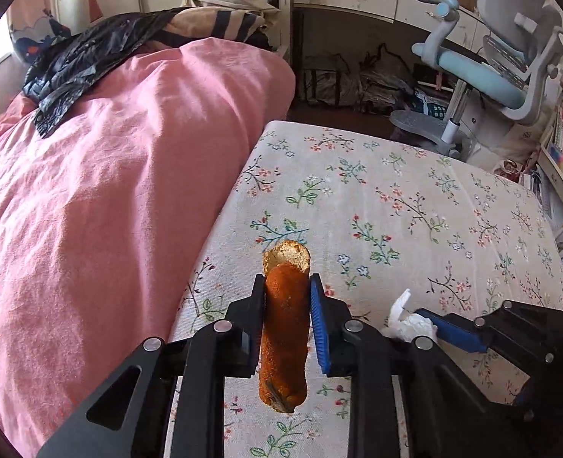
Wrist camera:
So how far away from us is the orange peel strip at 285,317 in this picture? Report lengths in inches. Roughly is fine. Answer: 4 in
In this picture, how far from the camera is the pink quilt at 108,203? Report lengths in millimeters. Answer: 141 mm
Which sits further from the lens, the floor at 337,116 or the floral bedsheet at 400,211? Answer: the floor
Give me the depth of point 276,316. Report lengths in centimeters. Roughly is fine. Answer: 10 cm
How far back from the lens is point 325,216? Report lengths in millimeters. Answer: 191 mm
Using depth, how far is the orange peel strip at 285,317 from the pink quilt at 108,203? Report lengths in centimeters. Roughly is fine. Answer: 15 cm
